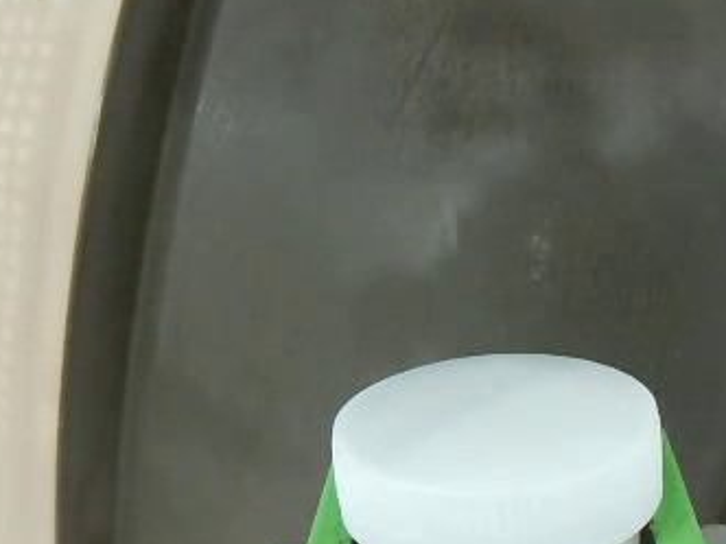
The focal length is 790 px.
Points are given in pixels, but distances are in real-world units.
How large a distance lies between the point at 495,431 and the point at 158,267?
23.0 cm

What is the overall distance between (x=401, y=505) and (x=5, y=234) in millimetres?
301

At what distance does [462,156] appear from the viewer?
281 mm

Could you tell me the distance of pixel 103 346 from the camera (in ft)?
1.052

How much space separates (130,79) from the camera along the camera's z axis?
0.957ft

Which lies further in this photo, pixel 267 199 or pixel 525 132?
pixel 267 199

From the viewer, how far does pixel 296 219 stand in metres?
0.303

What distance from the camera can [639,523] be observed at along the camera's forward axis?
4.34 inches

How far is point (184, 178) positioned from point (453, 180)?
0.358 ft

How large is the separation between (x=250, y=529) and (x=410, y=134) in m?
0.181

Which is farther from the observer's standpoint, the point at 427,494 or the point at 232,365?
the point at 232,365

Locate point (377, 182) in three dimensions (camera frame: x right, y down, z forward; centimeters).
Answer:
(0.5, -3.3, 29.1)

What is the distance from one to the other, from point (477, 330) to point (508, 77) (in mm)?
93

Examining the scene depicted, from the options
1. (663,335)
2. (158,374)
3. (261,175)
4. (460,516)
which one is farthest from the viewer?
(158,374)

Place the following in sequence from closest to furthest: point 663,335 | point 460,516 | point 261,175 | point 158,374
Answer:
1. point 460,516
2. point 663,335
3. point 261,175
4. point 158,374

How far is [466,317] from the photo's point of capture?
0.289 meters

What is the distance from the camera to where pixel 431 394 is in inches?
5.34

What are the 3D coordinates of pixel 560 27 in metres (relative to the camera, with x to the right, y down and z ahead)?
(0.067, -0.087, 0.264)

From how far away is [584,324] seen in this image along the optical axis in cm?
27.6

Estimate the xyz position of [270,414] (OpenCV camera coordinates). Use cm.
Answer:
(-3.9, 5.7, 31.9)

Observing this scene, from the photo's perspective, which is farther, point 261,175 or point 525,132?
point 261,175

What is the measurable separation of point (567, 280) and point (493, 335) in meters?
0.034

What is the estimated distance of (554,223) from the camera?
27.5 cm
